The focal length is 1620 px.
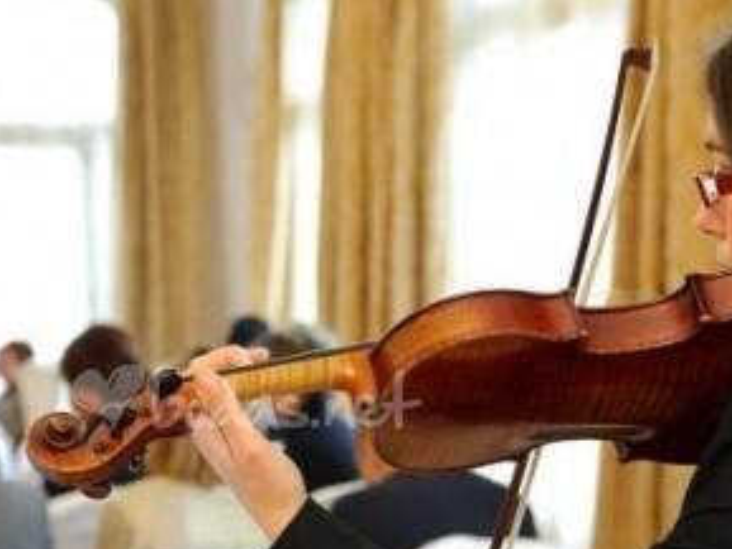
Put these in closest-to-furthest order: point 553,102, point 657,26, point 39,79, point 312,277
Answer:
point 657,26 → point 553,102 → point 312,277 → point 39,79

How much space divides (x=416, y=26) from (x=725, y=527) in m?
4.88

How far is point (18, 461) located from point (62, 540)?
1418 mm

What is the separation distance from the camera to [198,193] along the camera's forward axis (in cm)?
988

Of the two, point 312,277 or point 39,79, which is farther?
point 39,79

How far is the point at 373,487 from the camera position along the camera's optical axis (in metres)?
3.29

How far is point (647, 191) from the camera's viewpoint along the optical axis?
13.0 feet

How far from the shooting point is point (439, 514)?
3224 mm

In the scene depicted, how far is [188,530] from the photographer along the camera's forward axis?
3278 mm

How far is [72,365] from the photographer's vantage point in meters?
3.92

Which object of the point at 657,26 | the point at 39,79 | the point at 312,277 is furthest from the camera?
the point at 39,79

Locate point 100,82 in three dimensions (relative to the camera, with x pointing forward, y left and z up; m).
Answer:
(10.12, 1.67, 1.20)

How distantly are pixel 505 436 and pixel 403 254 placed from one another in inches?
182

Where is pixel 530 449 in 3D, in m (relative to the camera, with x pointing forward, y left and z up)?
(1.28, -0.13, -0.14)

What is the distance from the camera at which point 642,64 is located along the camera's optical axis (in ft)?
4.90

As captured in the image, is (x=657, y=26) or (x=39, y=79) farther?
(x=39, y=79)

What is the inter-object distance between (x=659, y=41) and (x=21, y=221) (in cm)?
668

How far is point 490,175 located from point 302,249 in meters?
2.55

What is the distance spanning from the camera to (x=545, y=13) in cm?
518

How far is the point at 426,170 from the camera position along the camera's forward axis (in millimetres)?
5784

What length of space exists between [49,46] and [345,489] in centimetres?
709

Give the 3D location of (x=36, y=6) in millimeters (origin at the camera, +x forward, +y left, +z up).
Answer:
(10068, 2050, 1665)
